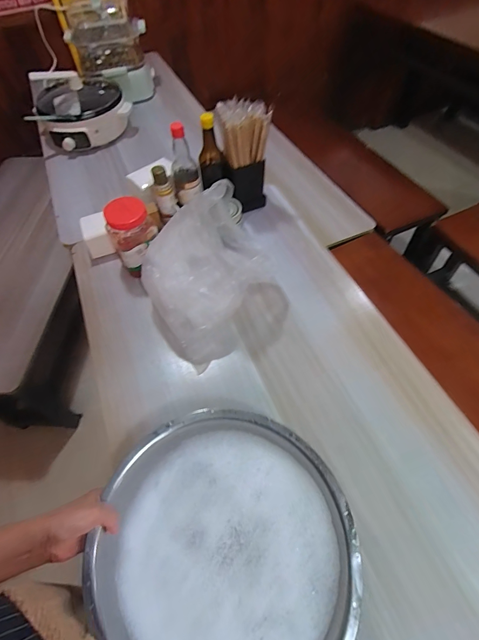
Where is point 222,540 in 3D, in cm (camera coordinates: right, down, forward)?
(-2.4, 30.3, 46.4)

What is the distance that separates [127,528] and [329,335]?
0.522 meters

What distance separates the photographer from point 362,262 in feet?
4.027

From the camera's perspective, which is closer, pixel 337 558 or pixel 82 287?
pixel 337 558

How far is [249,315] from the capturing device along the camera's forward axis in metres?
0.747

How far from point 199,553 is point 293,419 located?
0.302 m

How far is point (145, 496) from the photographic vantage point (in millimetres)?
494

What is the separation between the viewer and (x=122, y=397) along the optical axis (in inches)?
25.87

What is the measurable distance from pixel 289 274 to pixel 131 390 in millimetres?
457

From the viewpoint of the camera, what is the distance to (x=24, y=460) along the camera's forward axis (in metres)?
1.331

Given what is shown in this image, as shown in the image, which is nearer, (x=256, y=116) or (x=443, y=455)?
(x=443, y=455)

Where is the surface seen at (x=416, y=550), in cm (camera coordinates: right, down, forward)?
(28.8, 37.5, 56.0)

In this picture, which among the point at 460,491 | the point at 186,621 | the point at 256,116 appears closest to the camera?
the point at 186,621

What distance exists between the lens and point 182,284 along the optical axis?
65.1 cm

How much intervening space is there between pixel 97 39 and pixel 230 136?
1.077m

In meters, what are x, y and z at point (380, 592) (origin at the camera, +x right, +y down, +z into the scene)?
(0.215, 0.415, 0.521)

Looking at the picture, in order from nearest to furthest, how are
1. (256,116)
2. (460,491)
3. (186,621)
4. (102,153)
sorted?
(186,621)
(460,491)
(256,116)
(102,153)

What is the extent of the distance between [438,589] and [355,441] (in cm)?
23.7

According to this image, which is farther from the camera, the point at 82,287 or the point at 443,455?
the point at 82,287

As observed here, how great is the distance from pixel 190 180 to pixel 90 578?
0.813 meters

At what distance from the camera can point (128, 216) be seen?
0.710 m

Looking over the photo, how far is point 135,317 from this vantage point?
774 mm

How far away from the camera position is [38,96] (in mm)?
1300
